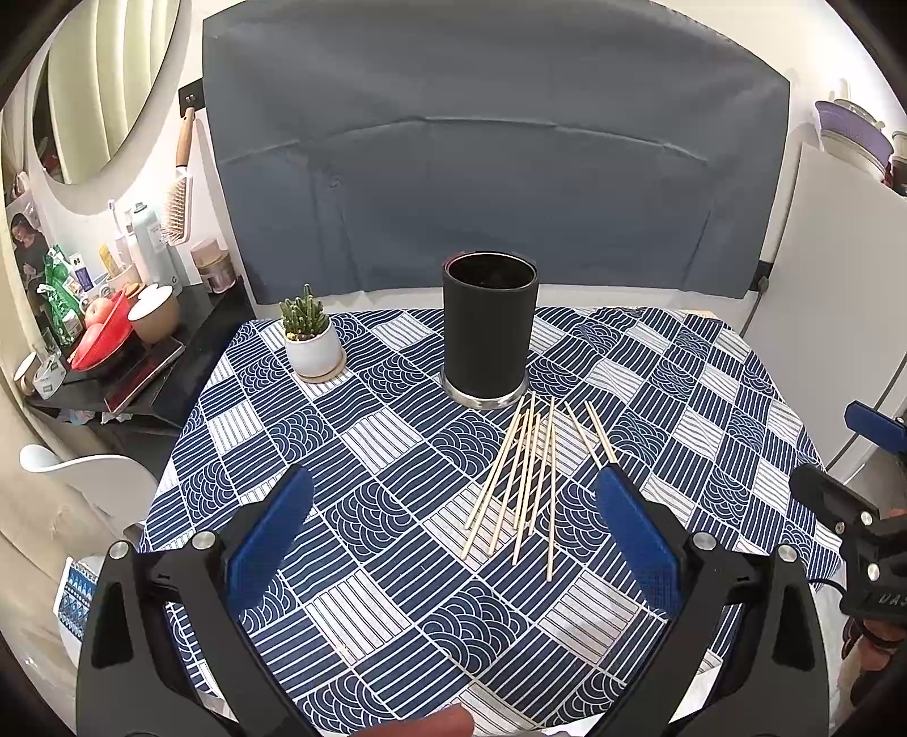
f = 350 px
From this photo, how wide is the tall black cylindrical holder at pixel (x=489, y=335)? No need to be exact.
102 millimetres
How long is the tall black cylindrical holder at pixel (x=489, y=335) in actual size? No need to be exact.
200 millimetres
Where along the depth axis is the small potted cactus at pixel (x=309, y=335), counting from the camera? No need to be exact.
443 millimetres
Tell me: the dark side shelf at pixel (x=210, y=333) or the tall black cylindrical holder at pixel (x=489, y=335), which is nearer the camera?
the tall black cylindrical holder
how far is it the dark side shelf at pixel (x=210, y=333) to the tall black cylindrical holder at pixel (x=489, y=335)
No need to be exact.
482 millimetres
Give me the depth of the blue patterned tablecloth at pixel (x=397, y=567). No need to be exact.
289 millimetres
